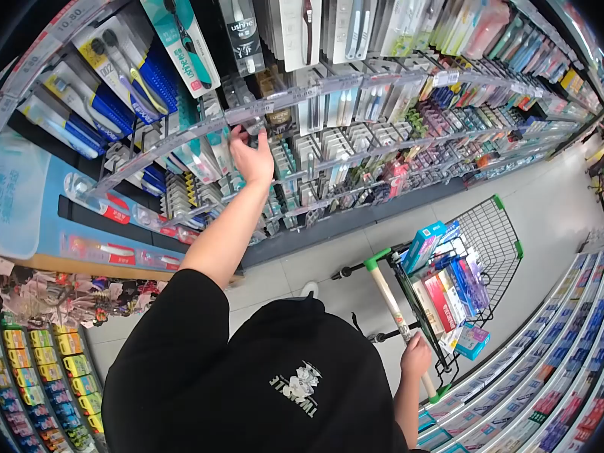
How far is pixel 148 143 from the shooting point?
1.317 feet

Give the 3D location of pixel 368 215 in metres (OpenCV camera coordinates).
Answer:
(0.437, -0.072, 1.488)

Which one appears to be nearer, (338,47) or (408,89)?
(338,47)

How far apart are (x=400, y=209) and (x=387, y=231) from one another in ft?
0.599

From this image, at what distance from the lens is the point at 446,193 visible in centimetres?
157.3

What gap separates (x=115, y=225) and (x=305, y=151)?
0.572 meters

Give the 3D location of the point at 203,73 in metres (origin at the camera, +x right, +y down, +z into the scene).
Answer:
(-0.147, -0.233, 0.269)

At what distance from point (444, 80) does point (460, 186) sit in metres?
1.606

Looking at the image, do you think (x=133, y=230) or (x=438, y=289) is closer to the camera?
(x=133, y=230)

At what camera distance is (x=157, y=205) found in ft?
2.018

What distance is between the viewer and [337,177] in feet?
2.740

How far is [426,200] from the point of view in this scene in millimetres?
1524

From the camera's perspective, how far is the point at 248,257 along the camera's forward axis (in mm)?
1444

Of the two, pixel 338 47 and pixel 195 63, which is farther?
pixel 338 47

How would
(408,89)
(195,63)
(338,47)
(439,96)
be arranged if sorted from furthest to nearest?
(439,96)
(408,89)
(338,47)
(195,63)

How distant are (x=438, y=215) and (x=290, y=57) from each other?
1.760 metres

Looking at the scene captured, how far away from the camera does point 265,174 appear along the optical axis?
0.458 meters

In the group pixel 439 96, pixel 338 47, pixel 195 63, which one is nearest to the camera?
pixel 195 63

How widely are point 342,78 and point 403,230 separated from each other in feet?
4.802

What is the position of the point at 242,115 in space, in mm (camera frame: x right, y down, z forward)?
(-93, -177, 329)

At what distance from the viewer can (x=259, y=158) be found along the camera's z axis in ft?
1.492

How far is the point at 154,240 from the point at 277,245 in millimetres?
968

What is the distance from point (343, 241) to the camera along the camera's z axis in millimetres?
1546
